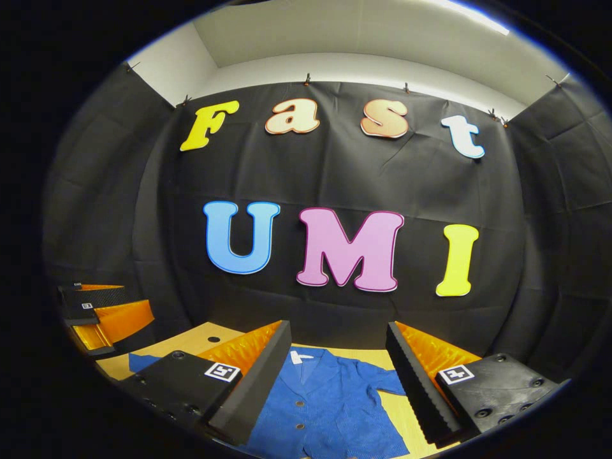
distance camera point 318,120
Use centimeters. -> The depth is 78.9 cm.
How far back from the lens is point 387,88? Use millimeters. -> 792 mm or so.
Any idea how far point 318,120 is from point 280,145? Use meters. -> Around 0.216 m, point to point.
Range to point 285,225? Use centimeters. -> Roughly 75.4 cm.
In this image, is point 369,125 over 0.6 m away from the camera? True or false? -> true
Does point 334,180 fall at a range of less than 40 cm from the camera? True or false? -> false
